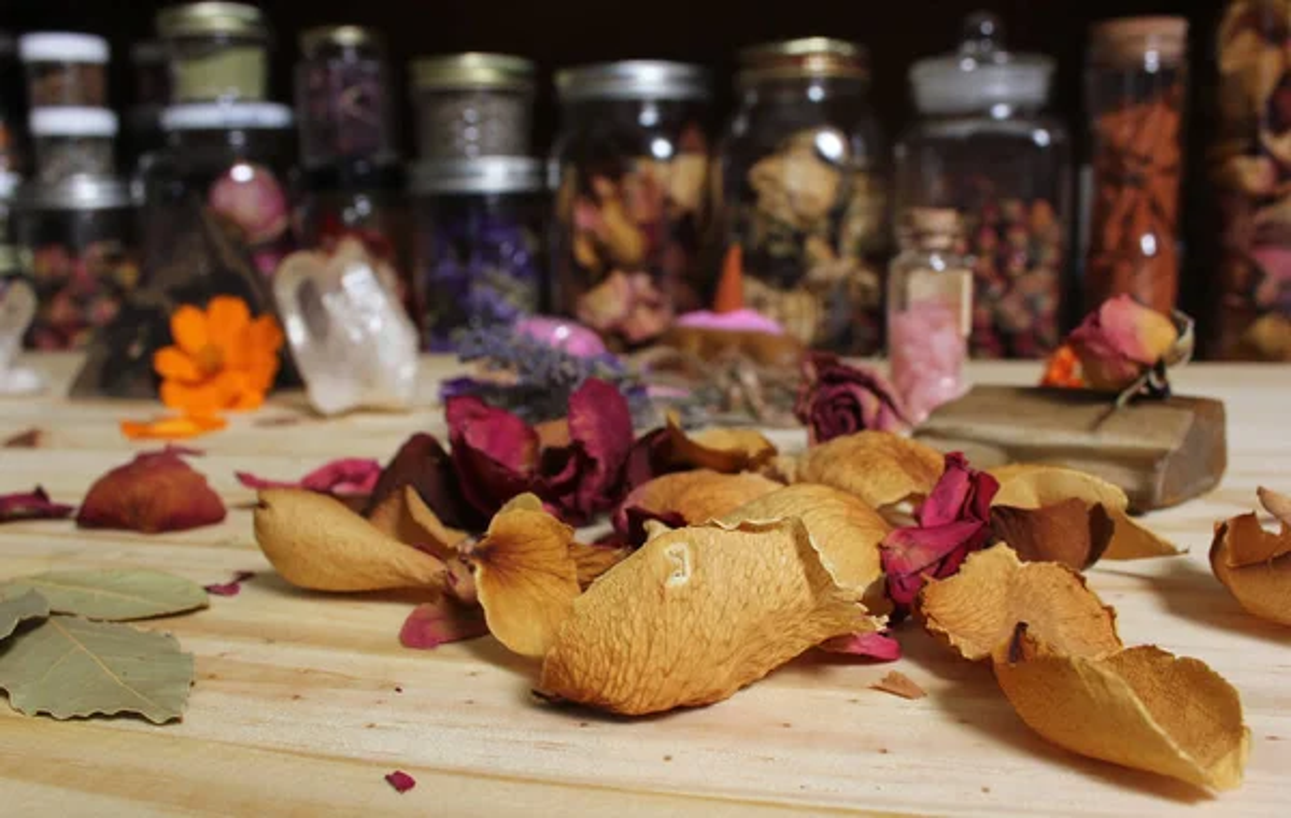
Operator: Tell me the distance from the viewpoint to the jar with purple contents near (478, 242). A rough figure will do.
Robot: about 89 centimetres
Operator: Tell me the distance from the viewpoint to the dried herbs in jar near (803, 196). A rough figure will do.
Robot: about 84 centimetres
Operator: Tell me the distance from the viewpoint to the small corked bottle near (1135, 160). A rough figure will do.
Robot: about 83 centimetres
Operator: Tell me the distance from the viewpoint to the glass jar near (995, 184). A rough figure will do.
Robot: about 85 centimetres
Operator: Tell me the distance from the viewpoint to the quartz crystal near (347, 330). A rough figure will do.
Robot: about 75 centimetres
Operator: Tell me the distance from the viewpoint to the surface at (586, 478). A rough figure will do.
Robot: about 57 centimetres
